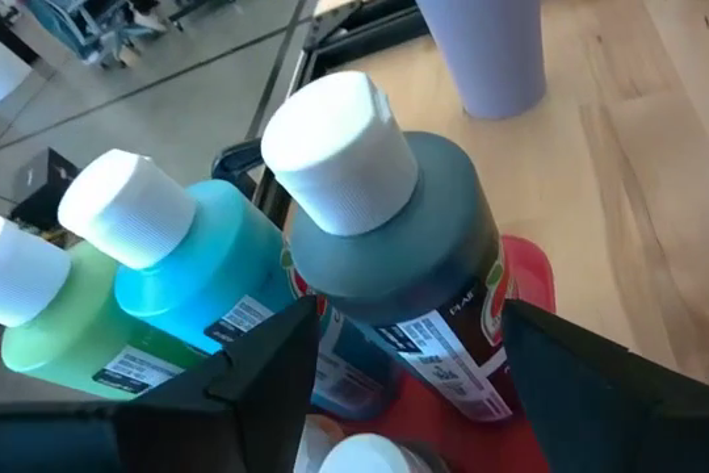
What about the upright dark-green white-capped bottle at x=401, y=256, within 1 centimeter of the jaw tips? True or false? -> False.
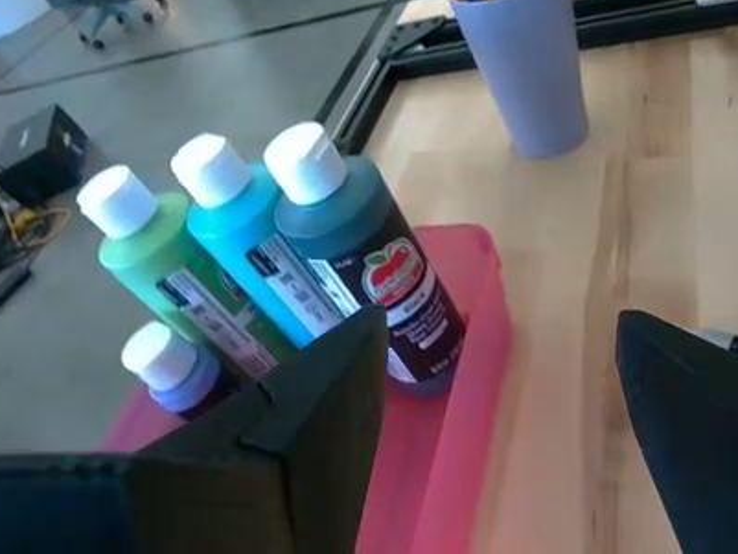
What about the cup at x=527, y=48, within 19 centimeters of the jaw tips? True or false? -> False.
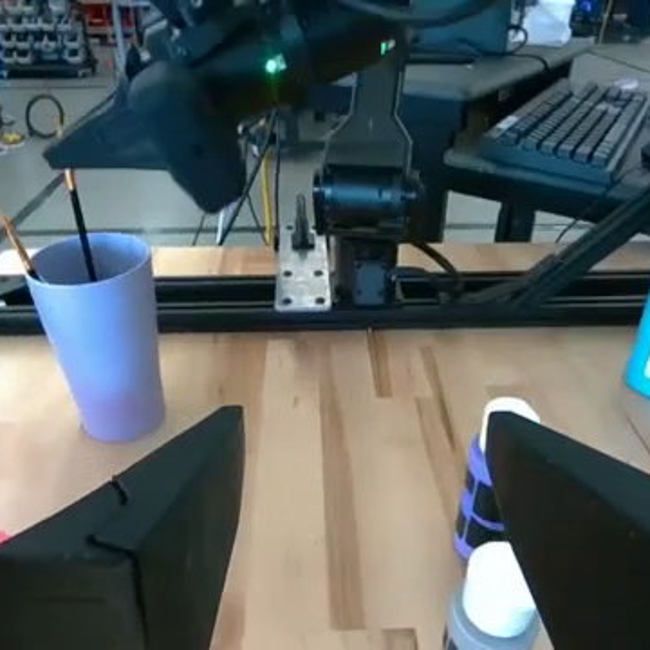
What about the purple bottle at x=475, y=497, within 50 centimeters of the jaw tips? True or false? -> True.
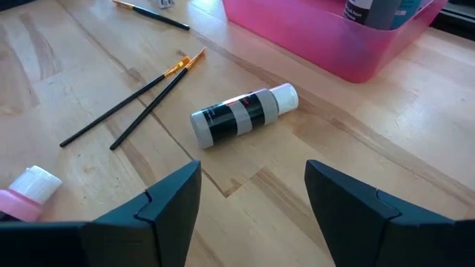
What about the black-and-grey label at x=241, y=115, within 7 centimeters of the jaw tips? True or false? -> False.
